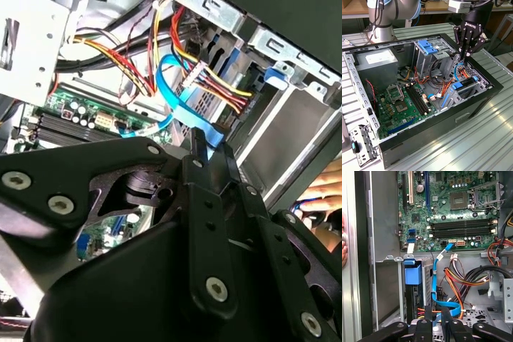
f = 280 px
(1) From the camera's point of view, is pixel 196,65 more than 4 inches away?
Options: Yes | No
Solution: Yes
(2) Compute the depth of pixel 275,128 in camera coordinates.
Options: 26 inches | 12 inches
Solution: 12 inches
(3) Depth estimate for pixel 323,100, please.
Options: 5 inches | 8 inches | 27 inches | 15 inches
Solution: 8 inches
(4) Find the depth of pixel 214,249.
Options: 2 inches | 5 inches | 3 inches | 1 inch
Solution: 3 inches
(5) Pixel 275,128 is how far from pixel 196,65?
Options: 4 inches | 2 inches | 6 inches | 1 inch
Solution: 6 inches
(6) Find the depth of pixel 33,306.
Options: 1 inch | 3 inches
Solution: 3 inches
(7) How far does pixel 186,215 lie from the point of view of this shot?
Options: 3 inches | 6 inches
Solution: 3 inches
